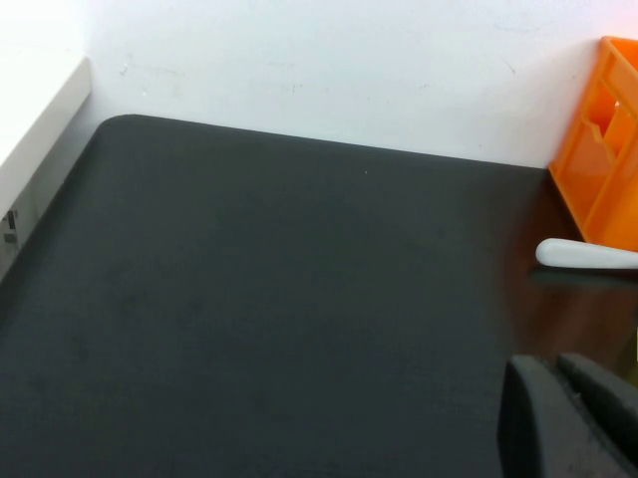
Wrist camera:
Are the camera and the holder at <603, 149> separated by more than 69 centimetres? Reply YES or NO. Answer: NO
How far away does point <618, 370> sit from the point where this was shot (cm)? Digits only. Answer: 38.5
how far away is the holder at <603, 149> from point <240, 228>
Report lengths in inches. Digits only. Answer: 11.7
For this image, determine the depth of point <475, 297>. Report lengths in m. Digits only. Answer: 0.420
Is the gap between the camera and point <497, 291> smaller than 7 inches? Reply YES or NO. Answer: NO
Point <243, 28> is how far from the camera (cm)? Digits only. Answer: 50.9
